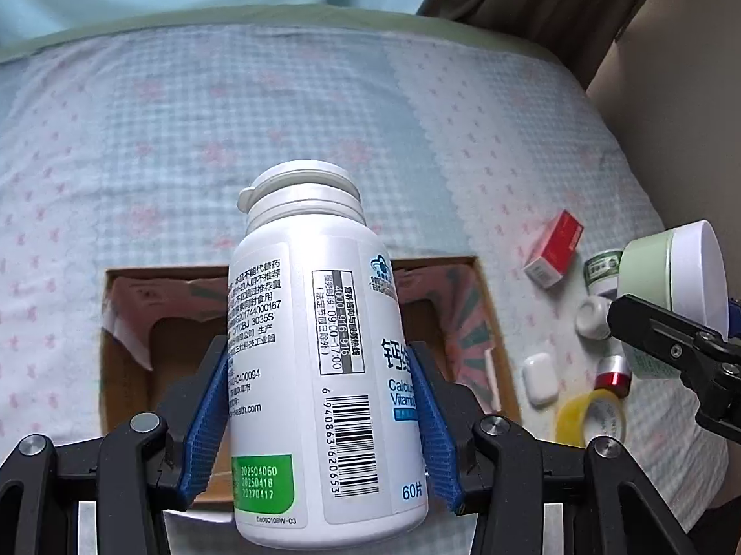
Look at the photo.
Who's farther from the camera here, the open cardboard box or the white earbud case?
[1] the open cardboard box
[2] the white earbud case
2

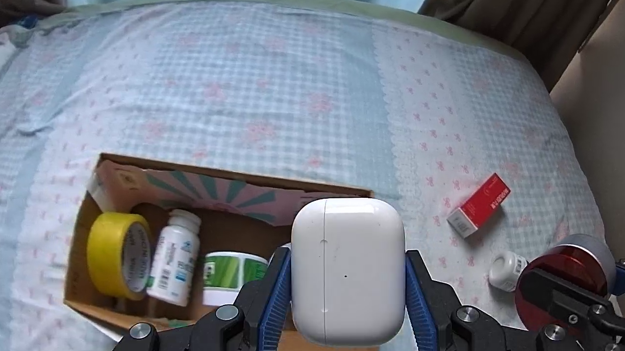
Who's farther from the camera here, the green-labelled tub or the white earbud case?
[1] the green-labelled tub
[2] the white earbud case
1

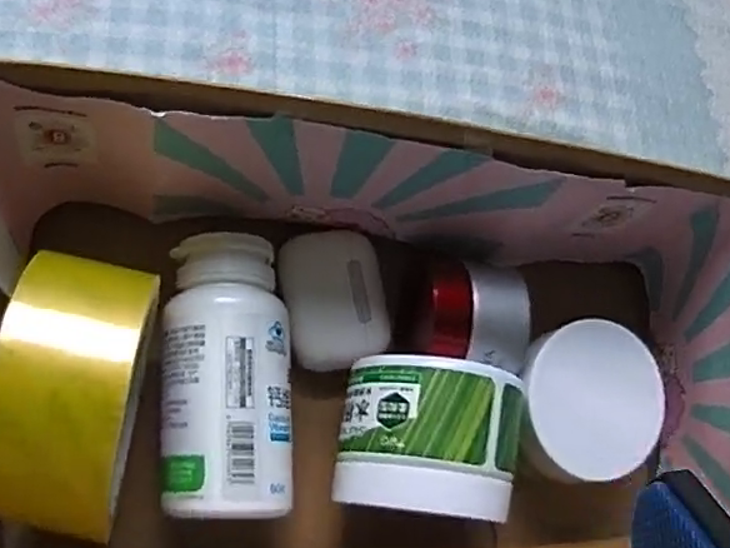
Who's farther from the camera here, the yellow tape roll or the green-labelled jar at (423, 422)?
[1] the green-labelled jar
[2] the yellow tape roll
1

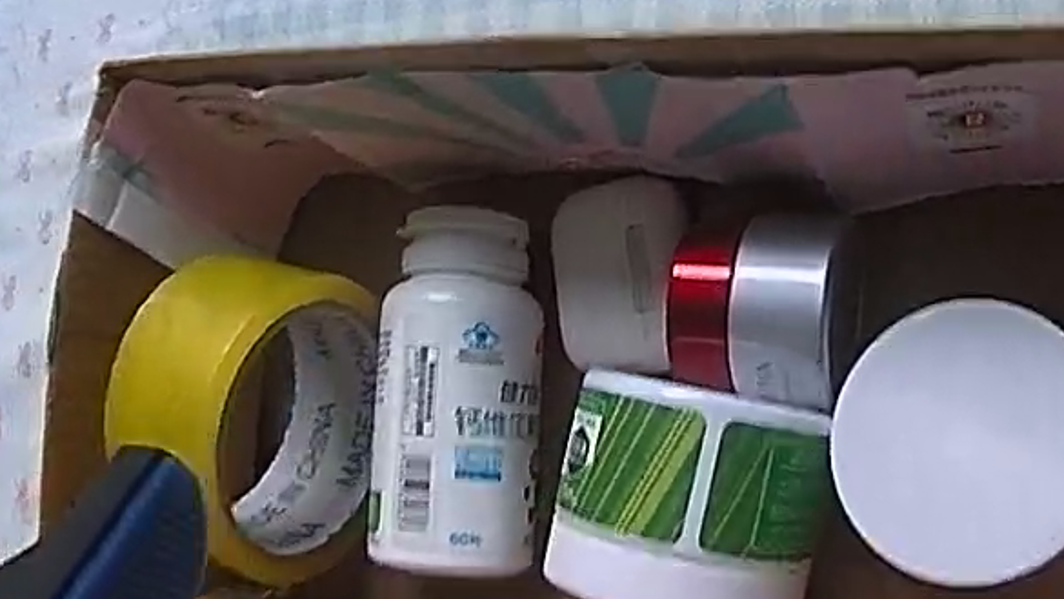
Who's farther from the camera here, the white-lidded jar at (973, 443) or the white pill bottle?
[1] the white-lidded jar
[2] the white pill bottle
2

